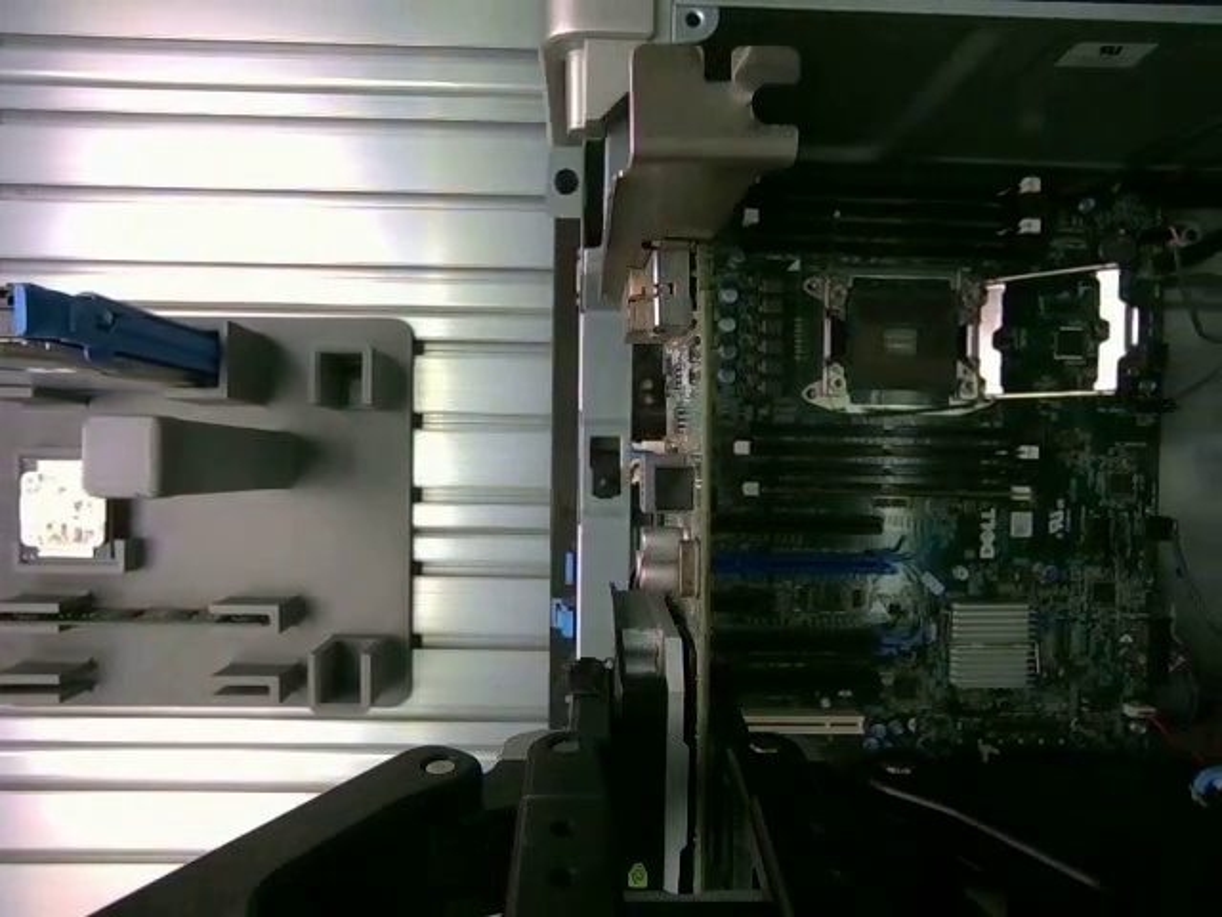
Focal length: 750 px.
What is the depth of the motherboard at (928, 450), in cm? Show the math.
Real size ≈ 26.0 cm
Endpoints: (921, 256), (939, 749)
Size in pixels = √((939 - 921)² + (749 - 256)²) = 493 px
Distance = focal length · real size / size in pixels = 750 · 26.0 / 493 = 39.6 cm
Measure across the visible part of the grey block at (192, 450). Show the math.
Real size ≈ 2.8 cm
Endpoints: (192, 421), (192, 493)
Size in pixels = 493 - 421 = 72 px
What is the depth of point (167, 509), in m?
0.398
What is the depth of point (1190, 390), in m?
0.396
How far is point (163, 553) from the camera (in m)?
0.398
